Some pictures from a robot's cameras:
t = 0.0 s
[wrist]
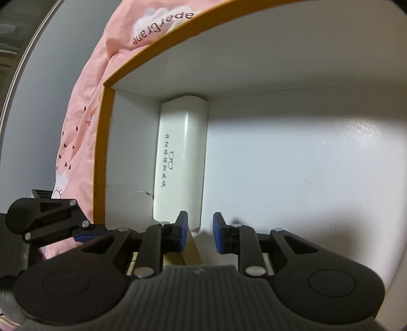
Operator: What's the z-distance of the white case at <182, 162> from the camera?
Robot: approximately 22.3 centimetres
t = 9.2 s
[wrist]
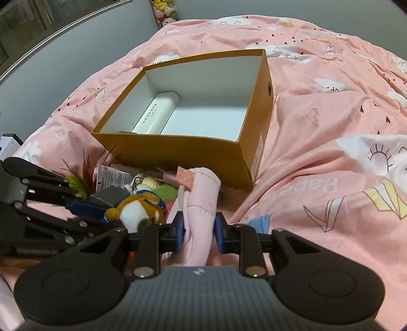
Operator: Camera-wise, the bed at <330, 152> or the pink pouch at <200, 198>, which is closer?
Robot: the pink pouch
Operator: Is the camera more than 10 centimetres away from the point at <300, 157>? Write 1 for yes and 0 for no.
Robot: 1
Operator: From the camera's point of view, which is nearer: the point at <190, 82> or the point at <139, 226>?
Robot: the point at <139, 226>
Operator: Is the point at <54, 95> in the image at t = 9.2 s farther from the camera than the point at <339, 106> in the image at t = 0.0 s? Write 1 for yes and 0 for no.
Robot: 1
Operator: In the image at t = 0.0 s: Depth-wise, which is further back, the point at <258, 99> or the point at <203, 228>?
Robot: the point at <203, 228>
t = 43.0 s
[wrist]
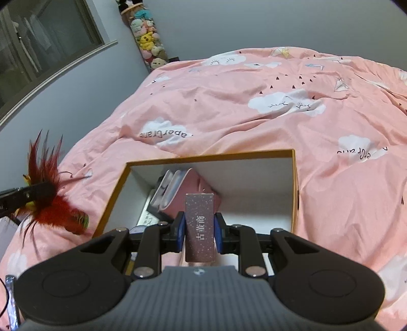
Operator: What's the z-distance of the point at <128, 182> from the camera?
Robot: approximately 35.8 centimetres
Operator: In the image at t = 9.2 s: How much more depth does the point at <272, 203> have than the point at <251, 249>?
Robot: approximately 12.8 centimetres
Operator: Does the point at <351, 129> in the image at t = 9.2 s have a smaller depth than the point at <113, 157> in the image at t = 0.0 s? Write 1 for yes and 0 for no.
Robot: 0
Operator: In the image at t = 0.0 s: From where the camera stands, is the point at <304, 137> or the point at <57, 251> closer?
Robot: the point at <304, 137>
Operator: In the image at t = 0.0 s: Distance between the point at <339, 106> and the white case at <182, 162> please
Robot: approximately 17.8 centimetres
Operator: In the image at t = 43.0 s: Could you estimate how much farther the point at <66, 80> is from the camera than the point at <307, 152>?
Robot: approximately 78.9 centimetres
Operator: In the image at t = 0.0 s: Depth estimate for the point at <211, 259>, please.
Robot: approximately 21.5 centimetres
